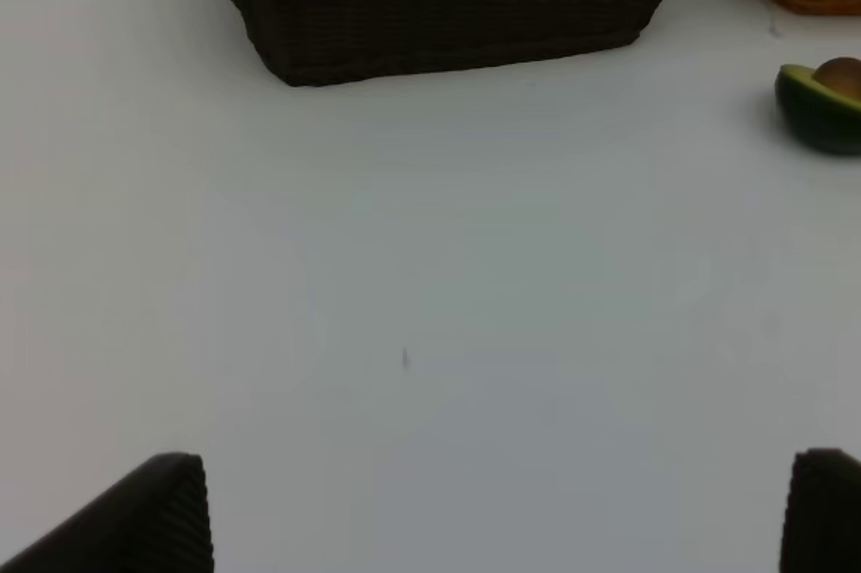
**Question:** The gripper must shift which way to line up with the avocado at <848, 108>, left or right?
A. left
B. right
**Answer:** B. right

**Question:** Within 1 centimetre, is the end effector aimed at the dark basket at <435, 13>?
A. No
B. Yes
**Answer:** A. No

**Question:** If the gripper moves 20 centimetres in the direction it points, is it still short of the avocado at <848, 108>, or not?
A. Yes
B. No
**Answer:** A. Yes

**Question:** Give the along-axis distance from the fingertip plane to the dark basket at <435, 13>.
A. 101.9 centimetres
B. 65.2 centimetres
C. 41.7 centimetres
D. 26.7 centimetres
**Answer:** C. 41.7 centimetres

